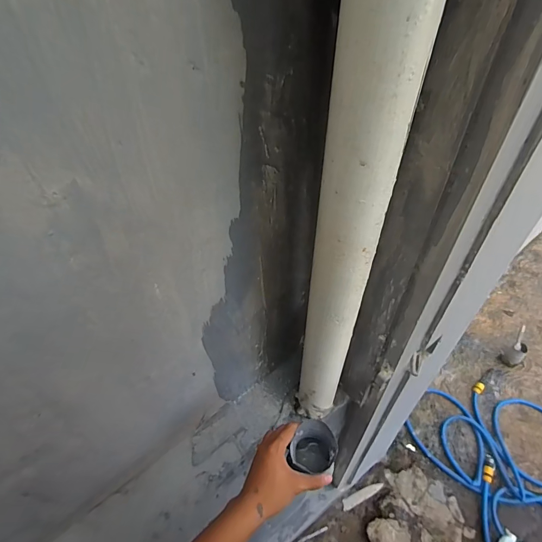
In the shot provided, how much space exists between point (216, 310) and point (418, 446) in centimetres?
138.9

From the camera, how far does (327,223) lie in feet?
1.343

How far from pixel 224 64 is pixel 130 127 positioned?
0.107 meters

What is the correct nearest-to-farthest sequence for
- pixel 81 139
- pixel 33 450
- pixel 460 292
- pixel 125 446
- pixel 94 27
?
pixel 94 27, pixel 81 139, pixel 33 450, pixel 125 446, pixel 460 292

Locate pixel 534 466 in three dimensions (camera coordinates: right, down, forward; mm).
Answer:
(1093, 812, 1494)

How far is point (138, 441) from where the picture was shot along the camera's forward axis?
611 millimetres

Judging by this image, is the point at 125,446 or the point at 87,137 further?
the point at 125,446

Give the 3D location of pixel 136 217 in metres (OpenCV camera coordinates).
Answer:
(-0.136, -0.054, 0.362)

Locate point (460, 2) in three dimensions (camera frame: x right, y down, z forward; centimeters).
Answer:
(15.2, -21.5, 28.8)

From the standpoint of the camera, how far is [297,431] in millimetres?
569

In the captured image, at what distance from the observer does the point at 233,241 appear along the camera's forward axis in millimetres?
484

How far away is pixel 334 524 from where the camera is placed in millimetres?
1354

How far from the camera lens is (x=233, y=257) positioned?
19.76 inches

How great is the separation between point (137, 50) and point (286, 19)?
15.4 centimetres

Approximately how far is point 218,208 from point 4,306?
0.765 ft

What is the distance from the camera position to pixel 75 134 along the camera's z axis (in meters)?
0.286

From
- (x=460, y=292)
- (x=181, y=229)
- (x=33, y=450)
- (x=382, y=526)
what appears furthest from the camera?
(x=382, y=526)

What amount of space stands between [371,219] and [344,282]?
9.9 cm

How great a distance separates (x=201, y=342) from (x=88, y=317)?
207 millimetres

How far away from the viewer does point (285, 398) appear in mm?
816

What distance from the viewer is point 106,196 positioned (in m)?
0.329

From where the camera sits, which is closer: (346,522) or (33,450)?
(33,450)

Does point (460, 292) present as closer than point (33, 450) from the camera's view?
No
